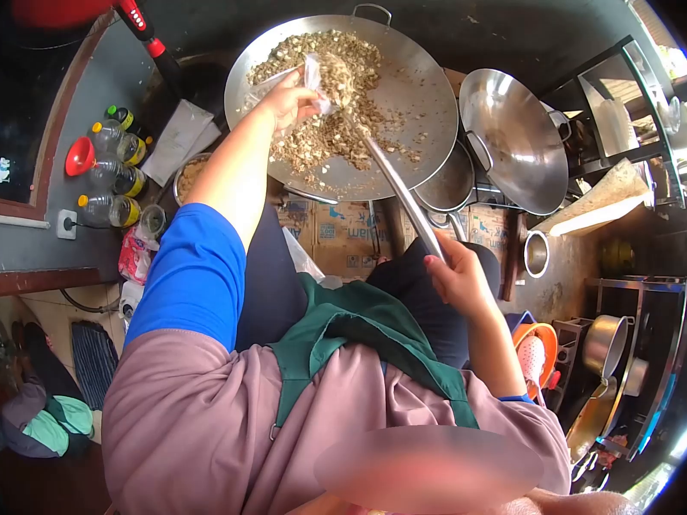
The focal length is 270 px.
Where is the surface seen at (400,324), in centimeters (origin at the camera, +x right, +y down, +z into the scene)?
(10.9, 12.7, 48.3)

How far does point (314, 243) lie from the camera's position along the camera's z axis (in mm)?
838

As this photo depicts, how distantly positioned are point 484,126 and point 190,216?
93.0 cm

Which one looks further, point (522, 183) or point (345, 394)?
point (522, 183)

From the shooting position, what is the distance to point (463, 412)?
20.1cm

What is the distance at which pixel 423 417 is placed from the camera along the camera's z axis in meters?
0.179

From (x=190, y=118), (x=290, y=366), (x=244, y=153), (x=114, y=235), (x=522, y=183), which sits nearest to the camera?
(x=290, y=366)

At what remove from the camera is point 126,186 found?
0.608m

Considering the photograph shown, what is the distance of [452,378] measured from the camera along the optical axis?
0.846ft

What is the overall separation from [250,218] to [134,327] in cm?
19.8

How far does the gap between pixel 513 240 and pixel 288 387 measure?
110.0 cm

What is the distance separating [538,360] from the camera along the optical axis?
0.761 m

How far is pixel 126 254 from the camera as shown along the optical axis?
2.145ft

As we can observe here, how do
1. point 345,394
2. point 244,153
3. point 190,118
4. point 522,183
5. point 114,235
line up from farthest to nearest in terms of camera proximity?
point 522,183
point 190,118
point 114,235
point 244,153
point 345,394

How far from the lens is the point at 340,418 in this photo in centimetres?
17.3

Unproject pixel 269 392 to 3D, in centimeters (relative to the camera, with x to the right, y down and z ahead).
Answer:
(-5.6, 10.3, 17.9)

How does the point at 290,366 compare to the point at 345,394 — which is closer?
the point at 345,394

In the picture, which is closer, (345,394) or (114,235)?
(345,394)

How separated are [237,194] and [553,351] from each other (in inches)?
50.24

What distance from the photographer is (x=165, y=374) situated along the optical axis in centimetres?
12.9

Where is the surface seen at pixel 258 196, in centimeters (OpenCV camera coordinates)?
(-11.1, -8.0, 32.9)

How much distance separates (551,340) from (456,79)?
1.208 meters

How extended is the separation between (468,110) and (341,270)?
71.7cm
